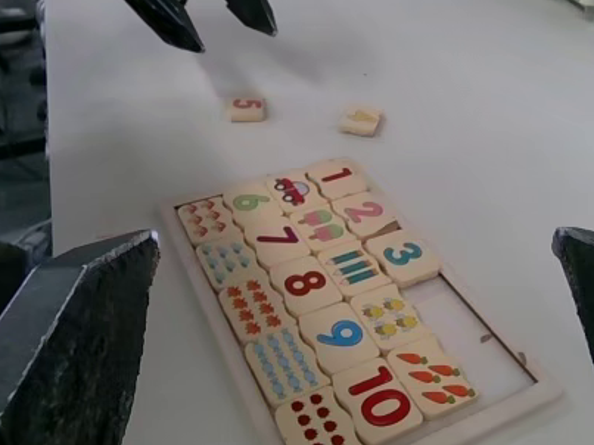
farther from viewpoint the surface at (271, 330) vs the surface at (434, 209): the surface at (434, 209)
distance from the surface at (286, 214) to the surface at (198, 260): 59mm
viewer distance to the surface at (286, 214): 334mm
